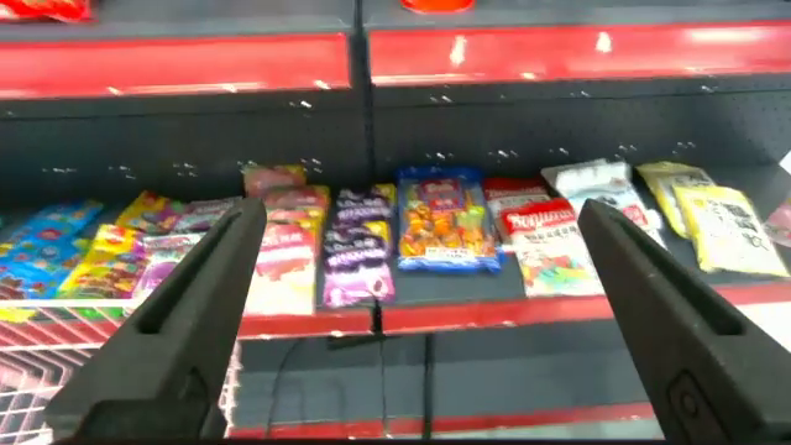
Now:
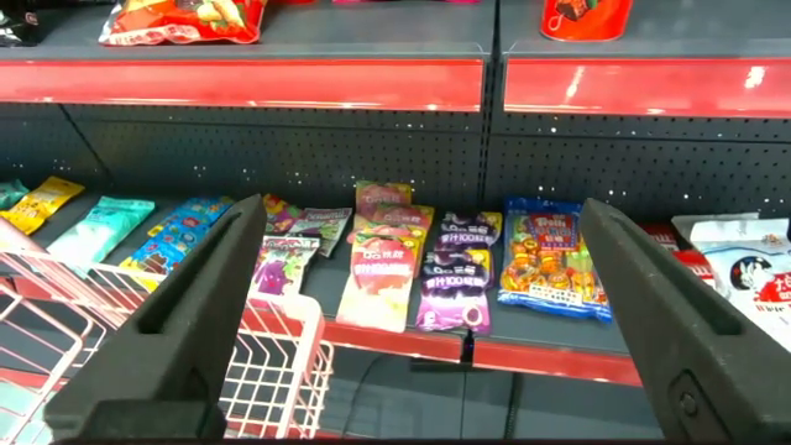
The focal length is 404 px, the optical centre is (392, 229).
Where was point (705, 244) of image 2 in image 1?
[568, 190]
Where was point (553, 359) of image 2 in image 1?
[457, 314]
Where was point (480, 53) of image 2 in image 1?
[340, 26]
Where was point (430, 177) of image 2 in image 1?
[320, 155]
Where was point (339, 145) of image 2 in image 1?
[217, 130]
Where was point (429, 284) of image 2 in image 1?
[331, 262]
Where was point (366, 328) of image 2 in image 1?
[273, 316]
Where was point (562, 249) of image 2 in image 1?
[452, 210]
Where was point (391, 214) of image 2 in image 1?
[285, 197]
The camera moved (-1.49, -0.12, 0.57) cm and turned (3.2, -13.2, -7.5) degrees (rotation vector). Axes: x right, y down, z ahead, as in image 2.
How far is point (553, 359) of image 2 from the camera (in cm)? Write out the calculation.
In image 1: (457, 314)
Lens distortion: small
Without the rotation = (457, 314) rotated by (-3.2, 13.2, 7.5) degrees = (545, 359)
Shift in x = 545 − 553 = -8 px, too small to triangulate
Estimated depth ≈ 56.4 cm
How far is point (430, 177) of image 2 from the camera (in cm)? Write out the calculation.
In image 1: (320, 155)
Lens distortion: small
Without the rotation = (320, 155) rotated by (-3.2, 13.2, 7.5) degrees = (422, 176)
Shift in x = 422 − 430 = -8 px, too small to triangulate
Estimated depth ≈ 75.9 cm
